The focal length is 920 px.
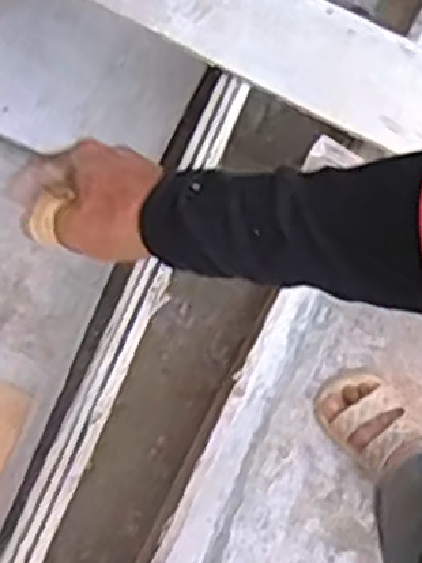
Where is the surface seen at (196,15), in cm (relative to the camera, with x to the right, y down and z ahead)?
(-1.9, -35.3, 121.6)

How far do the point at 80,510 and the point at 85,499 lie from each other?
0.070 feet

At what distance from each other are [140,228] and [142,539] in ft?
3.001

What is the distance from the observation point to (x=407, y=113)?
3.740 feet

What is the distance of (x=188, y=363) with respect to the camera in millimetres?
1481

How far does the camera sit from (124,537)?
4.389ft

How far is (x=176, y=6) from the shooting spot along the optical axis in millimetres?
1226

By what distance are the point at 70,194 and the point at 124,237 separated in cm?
5.7

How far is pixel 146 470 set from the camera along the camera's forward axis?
4.553 feet

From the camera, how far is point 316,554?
138.3cm

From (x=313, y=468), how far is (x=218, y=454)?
0.341 m

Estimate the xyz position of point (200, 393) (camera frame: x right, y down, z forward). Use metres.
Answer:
(-0.016, 0.177, 1.473)

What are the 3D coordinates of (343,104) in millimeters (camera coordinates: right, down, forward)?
(168, -224, 1153)

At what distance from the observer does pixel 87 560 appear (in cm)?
136.8

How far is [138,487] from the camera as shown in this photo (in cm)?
136.8

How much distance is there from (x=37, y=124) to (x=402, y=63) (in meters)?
0.612

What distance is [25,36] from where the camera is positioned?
148.6cm

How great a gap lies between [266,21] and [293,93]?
0.117m
